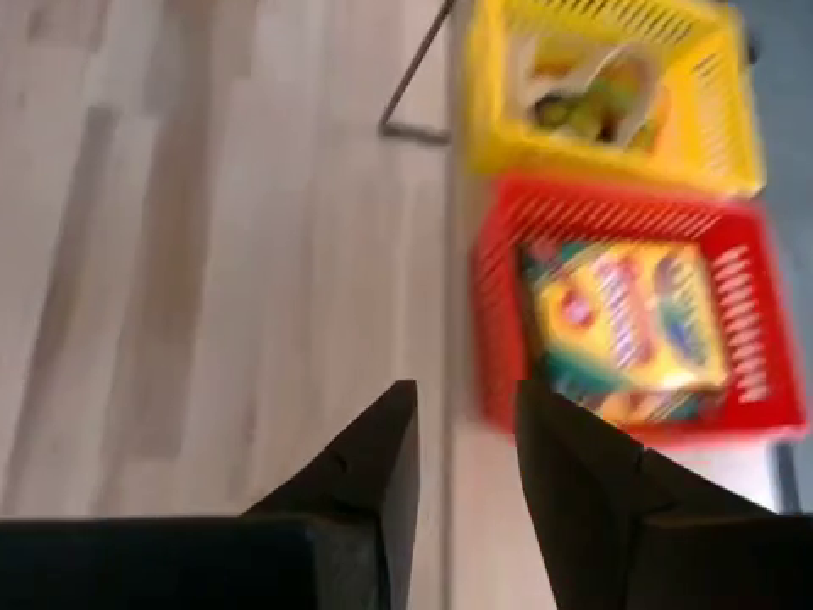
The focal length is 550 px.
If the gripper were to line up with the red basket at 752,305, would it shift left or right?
Right
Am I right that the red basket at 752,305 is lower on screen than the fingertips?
No
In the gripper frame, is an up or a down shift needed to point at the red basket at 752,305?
Down
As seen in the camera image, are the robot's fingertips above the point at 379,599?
Yes
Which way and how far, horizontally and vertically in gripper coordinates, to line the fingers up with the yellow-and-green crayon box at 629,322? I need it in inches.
3.1 inches right, then 1.4 inches down
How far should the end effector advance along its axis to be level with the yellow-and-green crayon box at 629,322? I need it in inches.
5.2 inches
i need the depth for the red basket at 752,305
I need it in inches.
10.6 inches
